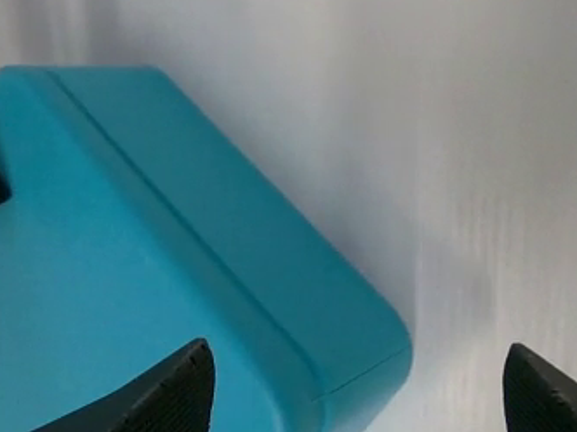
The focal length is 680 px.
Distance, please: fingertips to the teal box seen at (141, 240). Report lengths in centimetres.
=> approximately 9.9 centimetres
